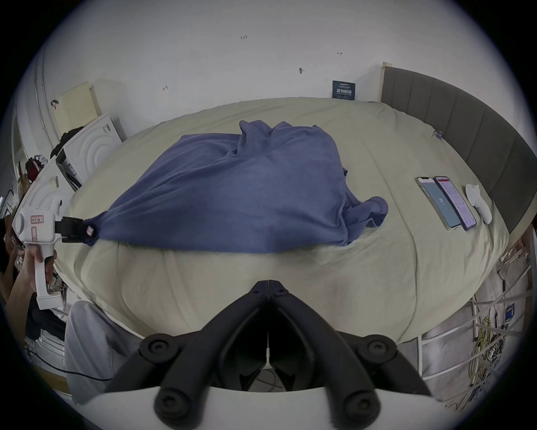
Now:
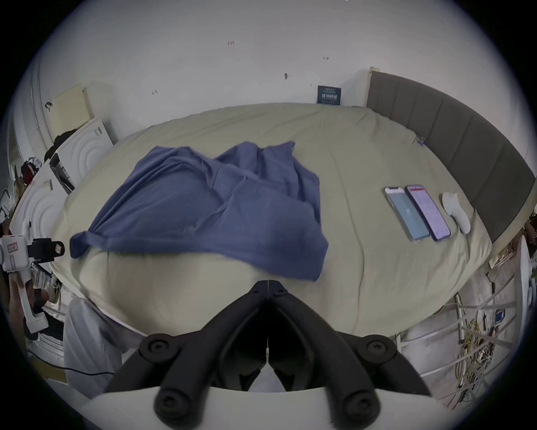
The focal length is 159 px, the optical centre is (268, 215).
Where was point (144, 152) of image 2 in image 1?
[157, 143]
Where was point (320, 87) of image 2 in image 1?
[334, 82]
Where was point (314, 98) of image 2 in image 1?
[329, 93]
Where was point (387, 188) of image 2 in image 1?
[419, 178]
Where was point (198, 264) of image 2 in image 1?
[237, 258]
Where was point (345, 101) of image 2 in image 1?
[360, 96]
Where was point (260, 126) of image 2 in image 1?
[283, 116]
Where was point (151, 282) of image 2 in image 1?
[173, 283]
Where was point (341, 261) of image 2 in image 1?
[396, 247]
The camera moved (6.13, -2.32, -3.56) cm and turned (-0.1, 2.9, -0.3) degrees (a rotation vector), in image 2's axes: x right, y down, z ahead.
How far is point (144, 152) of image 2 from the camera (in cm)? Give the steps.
Match in image 1: (157, 143)
Lens distortion: too large to triangulate
Depth ≈ 53.3 cm
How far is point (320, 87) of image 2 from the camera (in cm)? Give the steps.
Match in image 1: (334, 82)
Lens distortion: too large to triangulate
Depth ≈ 84.6 cm
